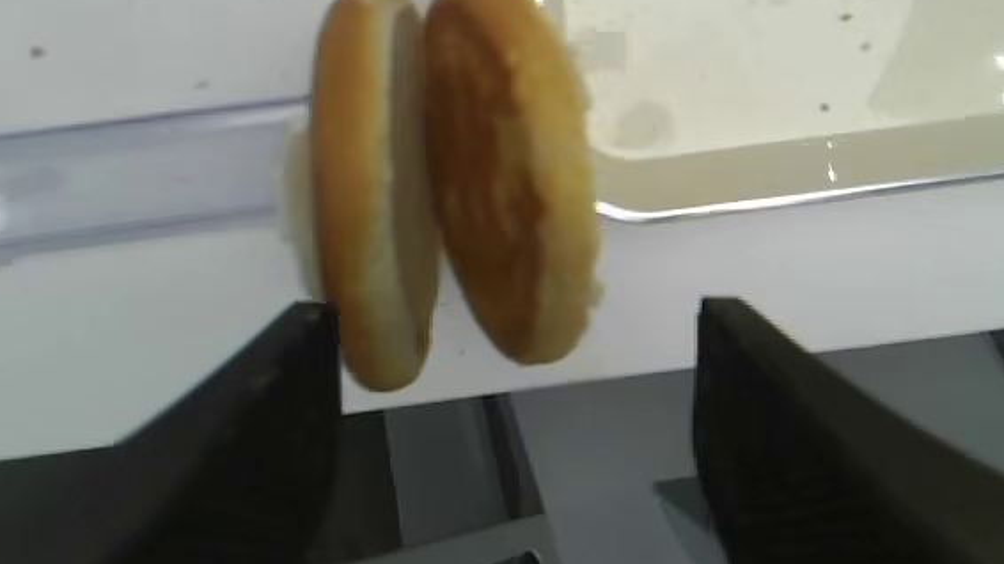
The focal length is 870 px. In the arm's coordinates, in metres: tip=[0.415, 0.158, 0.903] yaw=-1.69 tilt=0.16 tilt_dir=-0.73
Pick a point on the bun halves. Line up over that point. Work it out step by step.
Bun halves: pixel (449, 176)
Spot straight below the gripper: (486, 221)
Error right in the image ≈ -0.007 m
Error up in the image ≈ 0.003 m
Image right, in the arm's axes = (cos(yaw), sin(yaw)) = (cos(-1.69), sin(-1.69)) = (-0.119, -0.993)
Image up, in the arm's axes = (-sin(yaw), cos(yaw)) = (0.993, -0.119)
Move = error right · image right + error up · image up = -0.007 · (-0.119, -0.993) + 0.003 · (0.993, -0.119) = (0.004, 0.007) m
Target = tip + move = (0.415, 0.158) + (0.004, 0.007) = (0.419, 0.165) m
Distance to move = √(0.004² + 0.007²) = 0.008 m
Lined up already (within 0.02 m)? 0.008 < 0.02, so yes
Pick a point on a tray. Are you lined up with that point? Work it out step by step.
Tray: pixel (742, 156)
Spot straight below the gripper: (486, 221)
Error right in the image ≈ 0.078 m
Error up in the image ≈ -0.003 m
Image right, in the arm's axes = (cos(yaw), sin(yaw)) = (cos(-1.69), sin(-1.69)) = (-0.119, -0.993)
Image up, in the arm's axes = (-sin(yaw), cos(yaw)) = (0.993, -0.119)
Move = error right · image right + error up · image up = 0.078 · (-0.119, -0.993) + (-0.003) · (0.993, -0.119) = (-0.012, -0.077) m
Target = tip + move = (0.415, 0.158) + (-0.012, -0.077) = (0.403, 0.081) m
Distance to move = √((-0.012)² + (-0.077)²) = 0.078 m
Lined up (within 0.02 m)? 0.078 ≥ 0.02, so no
